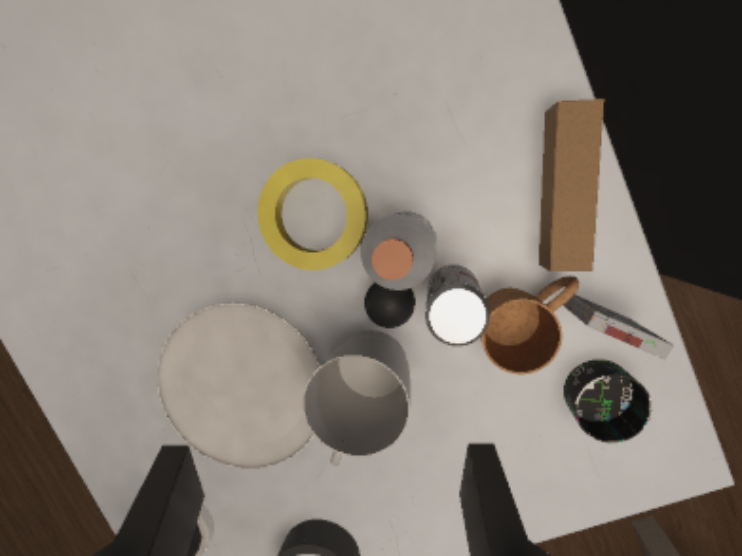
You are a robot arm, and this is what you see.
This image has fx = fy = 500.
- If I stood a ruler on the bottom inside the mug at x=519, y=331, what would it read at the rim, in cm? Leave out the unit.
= 8
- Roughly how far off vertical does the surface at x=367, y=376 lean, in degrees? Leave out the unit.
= 90
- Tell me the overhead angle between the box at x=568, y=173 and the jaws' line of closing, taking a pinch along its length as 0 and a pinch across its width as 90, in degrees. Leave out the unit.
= 88
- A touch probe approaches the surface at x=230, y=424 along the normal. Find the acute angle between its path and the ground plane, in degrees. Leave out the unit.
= 90
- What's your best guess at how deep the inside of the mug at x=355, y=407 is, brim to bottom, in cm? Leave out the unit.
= 12
